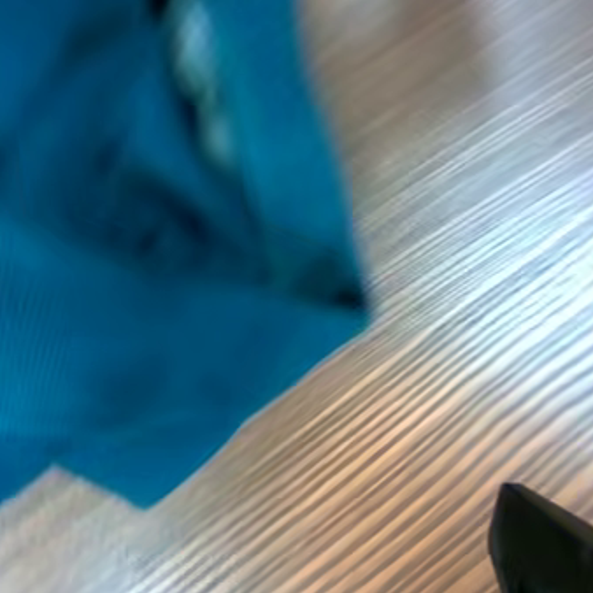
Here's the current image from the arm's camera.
What is the remaining forward travel for the fingers to reach the blue garment located at (93, 290)?
A. 1.8 inches B. 4.0 inches C. 0.8 inches D. 8.6 inches
B
